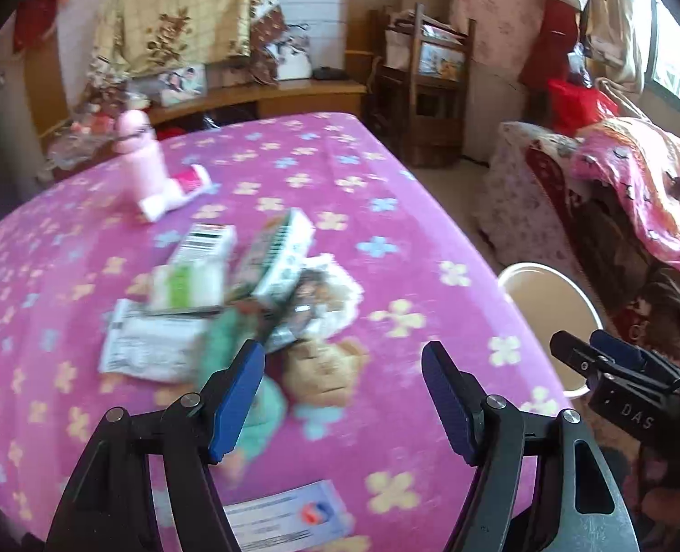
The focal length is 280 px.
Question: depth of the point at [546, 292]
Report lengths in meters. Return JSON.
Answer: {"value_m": 0.460}

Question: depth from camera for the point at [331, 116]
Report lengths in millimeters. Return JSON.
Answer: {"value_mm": 676}

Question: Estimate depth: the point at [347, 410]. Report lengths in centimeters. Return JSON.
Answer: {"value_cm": 20.7}

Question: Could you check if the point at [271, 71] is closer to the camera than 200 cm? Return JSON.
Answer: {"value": true}

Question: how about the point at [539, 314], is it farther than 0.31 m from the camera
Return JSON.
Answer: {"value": true}

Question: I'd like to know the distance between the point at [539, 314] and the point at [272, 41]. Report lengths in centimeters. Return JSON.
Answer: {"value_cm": 157.4}

